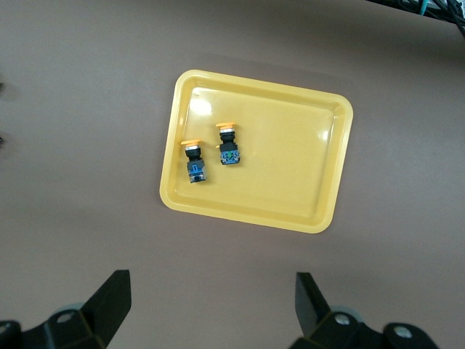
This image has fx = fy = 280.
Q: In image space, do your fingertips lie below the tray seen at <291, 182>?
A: Yes.
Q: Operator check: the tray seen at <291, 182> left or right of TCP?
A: From what I can see, right.
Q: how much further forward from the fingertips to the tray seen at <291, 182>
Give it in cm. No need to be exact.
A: The tray seen at <291, 182> is 39 centimeters ahead.
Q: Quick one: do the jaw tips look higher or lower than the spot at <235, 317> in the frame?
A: The jaw tips are higher in the frame.
